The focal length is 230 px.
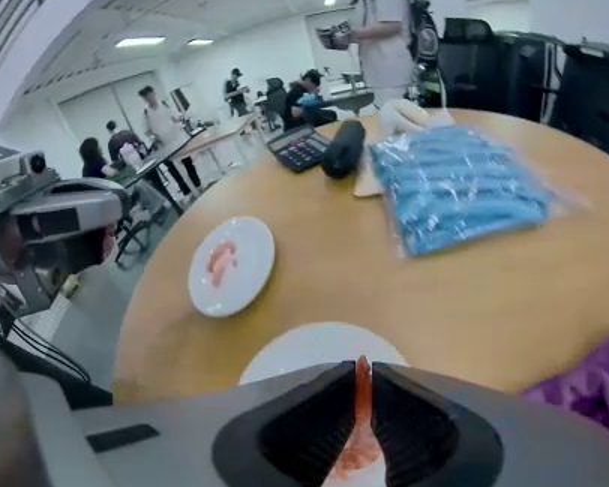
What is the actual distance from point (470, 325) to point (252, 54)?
596.7 cm

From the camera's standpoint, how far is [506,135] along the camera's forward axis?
338 millimetres

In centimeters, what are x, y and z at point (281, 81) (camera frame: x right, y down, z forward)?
(-38.0, -199.5, 256.0)

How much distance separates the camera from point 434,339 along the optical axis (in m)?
0.155

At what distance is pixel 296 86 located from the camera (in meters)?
2.376

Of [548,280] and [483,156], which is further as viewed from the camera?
[483,156]

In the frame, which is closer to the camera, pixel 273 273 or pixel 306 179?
pixel 273 273

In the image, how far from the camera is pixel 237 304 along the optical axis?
0.247 m

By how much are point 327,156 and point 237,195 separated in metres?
0.212

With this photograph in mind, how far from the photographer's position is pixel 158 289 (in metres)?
0.343

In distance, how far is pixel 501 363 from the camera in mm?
117

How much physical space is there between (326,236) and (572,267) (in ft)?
0.951

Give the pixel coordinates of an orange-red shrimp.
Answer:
(353, 453)

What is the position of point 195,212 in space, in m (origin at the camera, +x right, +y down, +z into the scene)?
(-0.232, -0.066, 0.483)

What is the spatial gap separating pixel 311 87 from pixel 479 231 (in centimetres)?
272.2

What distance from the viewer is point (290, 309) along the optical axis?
0.231 metres

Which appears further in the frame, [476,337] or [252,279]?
[252,279]

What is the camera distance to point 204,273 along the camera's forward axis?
0.307m
